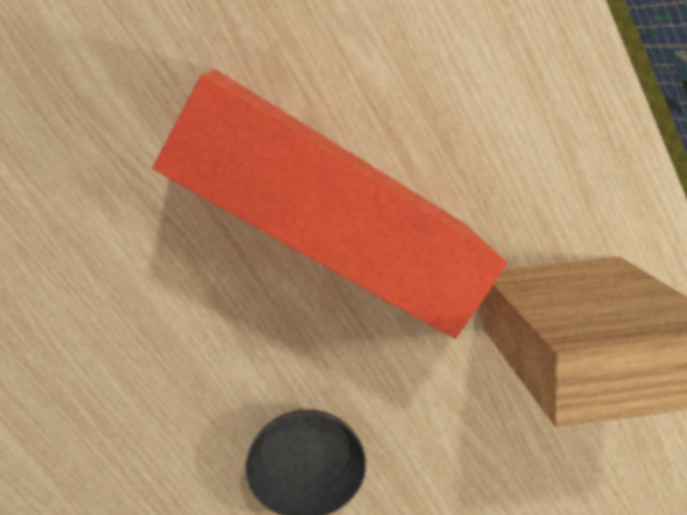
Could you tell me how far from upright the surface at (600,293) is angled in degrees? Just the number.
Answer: 0
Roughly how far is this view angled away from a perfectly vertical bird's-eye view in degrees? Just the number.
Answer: 16
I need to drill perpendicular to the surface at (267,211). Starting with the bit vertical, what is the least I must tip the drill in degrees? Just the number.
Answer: 0
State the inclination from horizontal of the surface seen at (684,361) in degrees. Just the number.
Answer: 0
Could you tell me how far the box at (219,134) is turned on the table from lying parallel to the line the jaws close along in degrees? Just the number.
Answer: 32
